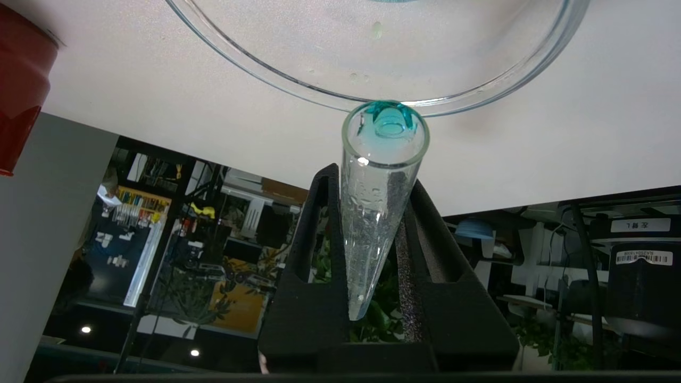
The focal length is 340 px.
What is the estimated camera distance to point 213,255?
8.629 ft

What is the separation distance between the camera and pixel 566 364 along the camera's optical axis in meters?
2.764

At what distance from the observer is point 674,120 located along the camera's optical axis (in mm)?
141

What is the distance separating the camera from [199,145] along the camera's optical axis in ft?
1.328

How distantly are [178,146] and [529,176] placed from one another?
39.7 centimetres

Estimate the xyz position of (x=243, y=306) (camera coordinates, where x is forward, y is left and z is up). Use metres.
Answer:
(3.687, 1.010, -1.269)

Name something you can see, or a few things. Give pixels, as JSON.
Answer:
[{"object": "blue tube", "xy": [378, 213]}, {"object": "beaker", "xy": [298, 90]}]

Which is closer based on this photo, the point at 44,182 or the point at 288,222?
the point at 44,182

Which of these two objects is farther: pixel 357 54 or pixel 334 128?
pixel 334 128

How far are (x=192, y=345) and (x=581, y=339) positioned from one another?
144.75 inches

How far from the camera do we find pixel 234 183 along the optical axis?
2.724 m

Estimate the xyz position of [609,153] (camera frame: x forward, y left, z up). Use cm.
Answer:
(18.2, -14.6, 1.9)

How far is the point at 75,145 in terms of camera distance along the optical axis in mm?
679

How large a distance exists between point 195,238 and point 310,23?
2671 millimetres

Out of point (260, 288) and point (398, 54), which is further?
point (260, 288)

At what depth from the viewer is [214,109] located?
0.901 ft

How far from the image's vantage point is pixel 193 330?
11.875 feet

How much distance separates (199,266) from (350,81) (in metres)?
2.720
